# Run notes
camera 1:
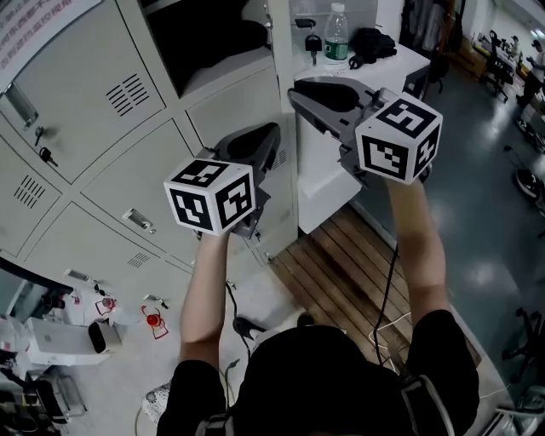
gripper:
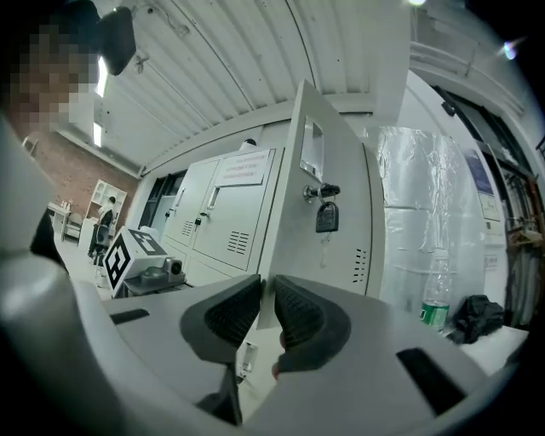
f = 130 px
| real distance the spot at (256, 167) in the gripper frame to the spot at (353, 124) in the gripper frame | 1.06m |
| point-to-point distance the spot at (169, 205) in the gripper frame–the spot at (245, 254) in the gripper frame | 2.92m |
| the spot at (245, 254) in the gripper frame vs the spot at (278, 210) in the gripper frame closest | the spot at (278, 210) in the gripper frame |
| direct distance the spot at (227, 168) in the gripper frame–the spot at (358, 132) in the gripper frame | 1.05m |
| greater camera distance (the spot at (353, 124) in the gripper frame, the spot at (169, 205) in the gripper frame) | the spot at (169, 205) in the gripper frame |
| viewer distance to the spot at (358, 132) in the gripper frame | 0.82m |
